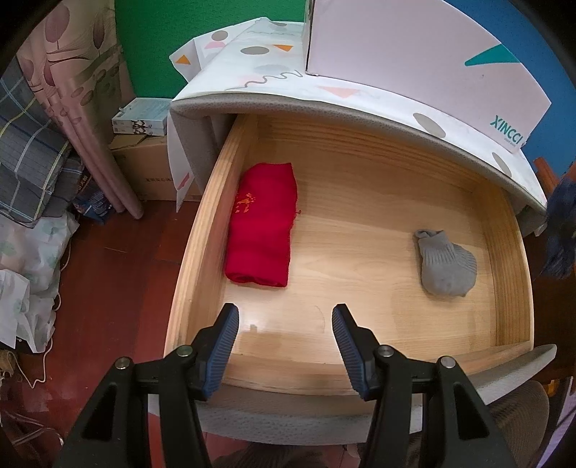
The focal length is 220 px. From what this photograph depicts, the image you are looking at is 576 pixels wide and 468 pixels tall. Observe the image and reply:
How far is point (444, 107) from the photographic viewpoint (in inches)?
5.70

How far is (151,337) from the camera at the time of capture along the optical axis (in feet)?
1.554

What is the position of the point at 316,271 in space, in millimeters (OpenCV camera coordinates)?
(33, 25, 228)

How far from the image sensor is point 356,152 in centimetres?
29.2

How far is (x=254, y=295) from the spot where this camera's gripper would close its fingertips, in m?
0.089

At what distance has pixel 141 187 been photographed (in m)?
0.548

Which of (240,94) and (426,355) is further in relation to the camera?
(426,355)

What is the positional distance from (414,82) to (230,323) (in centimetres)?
23.9

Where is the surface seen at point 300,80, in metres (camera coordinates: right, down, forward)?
(0.013, -0.133, 0.139)

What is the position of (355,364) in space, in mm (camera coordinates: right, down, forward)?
(28, 46, 76)

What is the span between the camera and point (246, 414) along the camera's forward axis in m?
0.080

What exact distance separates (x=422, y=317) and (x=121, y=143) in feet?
2.345

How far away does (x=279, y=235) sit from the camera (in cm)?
20.5

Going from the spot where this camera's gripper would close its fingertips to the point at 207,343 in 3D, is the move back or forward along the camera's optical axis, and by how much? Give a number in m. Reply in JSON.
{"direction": "back", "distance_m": 0.050}

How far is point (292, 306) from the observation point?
213 mm

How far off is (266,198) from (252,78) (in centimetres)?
11.2

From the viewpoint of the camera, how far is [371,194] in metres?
0.271

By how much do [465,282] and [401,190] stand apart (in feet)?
0.513

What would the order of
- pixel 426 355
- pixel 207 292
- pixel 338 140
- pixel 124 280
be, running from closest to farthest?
pixel 207 292 → pixel 426 355 → pixel 338 140 → pixel 124 280

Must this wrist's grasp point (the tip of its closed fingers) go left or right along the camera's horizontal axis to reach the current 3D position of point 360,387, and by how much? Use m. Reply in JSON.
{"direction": "right", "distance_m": 0.028}

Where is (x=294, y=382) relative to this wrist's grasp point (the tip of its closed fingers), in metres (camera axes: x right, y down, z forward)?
(0.007, 0.051, -0.009)

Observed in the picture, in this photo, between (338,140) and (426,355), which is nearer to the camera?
(426,355)

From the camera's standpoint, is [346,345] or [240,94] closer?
[346,345]

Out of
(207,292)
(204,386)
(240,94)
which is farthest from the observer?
(207,292)

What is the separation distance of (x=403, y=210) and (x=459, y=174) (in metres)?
0.155

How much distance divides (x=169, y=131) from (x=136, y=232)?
1.795ft

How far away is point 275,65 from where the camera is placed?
15.2 cm
